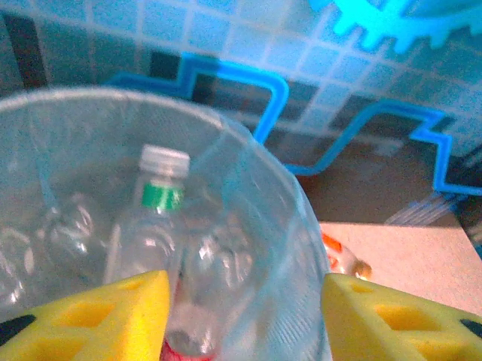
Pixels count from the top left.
Looking at the picture, what's the actual width of the cap at column 161, row 161? [cm] Answer in JSON.
=> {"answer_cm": 2.1}
longest dimension the cap at column 161, row 161
[cm] Answer in JSON.
=> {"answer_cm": 3.8}
Work out how far the cap at column 161, row 161 is from the camera's viewpoint. [cm] Answer in JSON.
=> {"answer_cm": 23.2}
